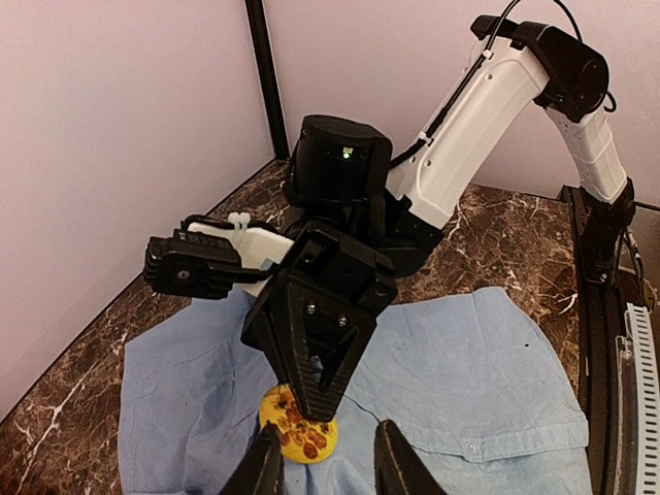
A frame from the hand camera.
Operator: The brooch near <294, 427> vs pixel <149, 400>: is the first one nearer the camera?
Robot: yes
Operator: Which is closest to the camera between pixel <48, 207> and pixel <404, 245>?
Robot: pixel <404, 245>
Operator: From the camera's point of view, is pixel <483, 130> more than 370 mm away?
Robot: no
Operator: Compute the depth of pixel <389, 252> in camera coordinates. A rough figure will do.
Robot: roughly 291 mm
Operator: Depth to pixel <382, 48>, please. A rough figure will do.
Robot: roughly 677 mm
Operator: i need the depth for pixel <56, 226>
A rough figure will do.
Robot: roughly 459 mm
